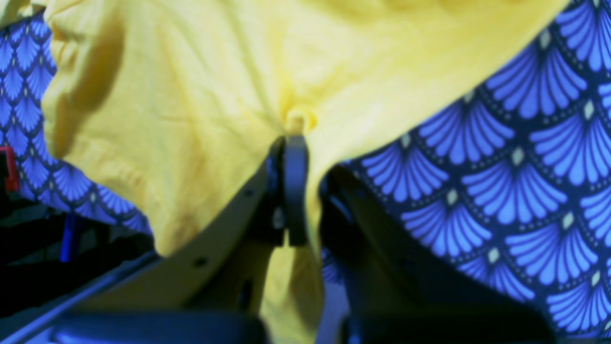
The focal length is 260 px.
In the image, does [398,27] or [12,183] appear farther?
[12,183]

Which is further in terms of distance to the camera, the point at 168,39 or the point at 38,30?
the point at 38,30

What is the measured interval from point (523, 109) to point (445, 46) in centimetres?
3.5

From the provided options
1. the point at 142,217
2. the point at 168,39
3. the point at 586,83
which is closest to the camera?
the point at 586,83

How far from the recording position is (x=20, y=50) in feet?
0.53

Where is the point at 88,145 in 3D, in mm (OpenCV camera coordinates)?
(-119, -15, 142)

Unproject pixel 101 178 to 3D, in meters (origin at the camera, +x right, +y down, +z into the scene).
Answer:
(-0.111, 0.004, 0.141)

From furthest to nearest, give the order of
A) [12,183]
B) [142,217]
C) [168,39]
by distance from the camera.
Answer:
1. [12,183]
2. [142,217]
3. [168,39]

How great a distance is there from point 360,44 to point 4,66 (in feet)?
0.76

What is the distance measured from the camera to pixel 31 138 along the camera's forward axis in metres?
0.17

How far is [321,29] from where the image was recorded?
100 millimetres

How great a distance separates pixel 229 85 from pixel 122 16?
0.204 feet

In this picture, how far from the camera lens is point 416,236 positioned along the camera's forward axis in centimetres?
10.7

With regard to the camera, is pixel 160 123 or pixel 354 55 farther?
pixel 160 123

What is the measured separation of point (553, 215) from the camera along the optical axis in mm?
93

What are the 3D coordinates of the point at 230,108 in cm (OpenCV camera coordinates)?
(-3.4, -2.9, 11.6)

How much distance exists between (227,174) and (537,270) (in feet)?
0.43

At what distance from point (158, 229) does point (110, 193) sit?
5.3cm

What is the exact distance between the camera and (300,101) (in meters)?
0.11

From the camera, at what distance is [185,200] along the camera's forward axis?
12.6 centimetres

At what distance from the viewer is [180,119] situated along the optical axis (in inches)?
4.85

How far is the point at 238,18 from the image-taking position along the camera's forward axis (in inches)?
4.26

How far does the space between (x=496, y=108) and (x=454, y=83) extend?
0.02 metres
